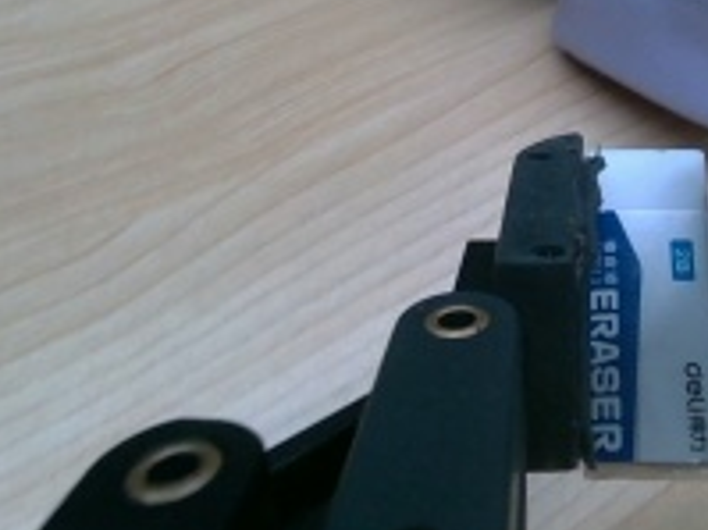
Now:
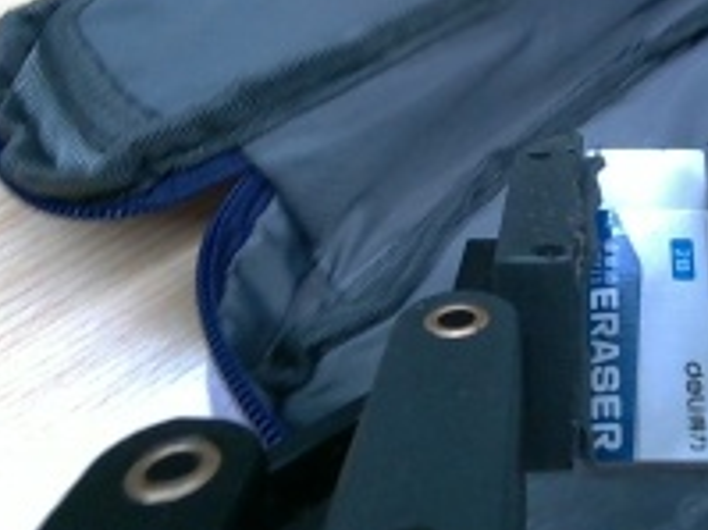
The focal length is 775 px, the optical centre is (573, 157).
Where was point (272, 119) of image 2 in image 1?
out of view
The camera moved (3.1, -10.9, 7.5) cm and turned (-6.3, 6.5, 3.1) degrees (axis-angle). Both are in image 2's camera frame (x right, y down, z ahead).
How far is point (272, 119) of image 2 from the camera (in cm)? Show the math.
Match in image 1: out of view, so can't triangulate
Depth ≈ 14.5 cm
